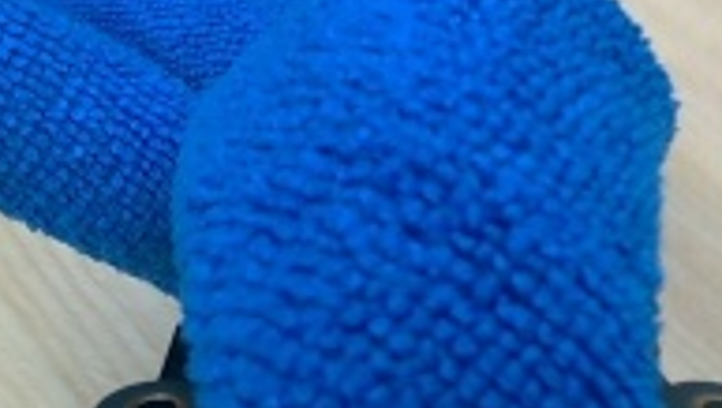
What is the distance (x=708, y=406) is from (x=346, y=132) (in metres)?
0.04

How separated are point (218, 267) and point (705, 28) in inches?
8.62

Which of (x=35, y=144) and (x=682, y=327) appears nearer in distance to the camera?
(x=35, y=144)

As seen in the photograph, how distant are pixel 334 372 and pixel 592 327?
2.2 centimetres

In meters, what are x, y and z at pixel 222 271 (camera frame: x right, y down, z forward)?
(-0.011, 0.005, 0.065)

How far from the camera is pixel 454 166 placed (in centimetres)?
6.7

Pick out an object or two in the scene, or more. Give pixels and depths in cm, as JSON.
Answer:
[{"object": "cloth", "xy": [428, 245], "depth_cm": 6.4}]

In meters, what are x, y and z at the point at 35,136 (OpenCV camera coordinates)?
(-0.040, -0.008, 0.098)

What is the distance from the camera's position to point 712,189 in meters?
0.21

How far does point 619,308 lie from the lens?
0.07m

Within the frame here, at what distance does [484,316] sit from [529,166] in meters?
0.01

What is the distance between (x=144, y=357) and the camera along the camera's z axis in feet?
0.62

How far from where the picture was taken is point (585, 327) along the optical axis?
67mm

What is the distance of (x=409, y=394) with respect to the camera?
0.06 meters

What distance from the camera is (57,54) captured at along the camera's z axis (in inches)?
3.88

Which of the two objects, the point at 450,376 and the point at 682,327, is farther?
the point at 682,327

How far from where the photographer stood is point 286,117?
0.222ft
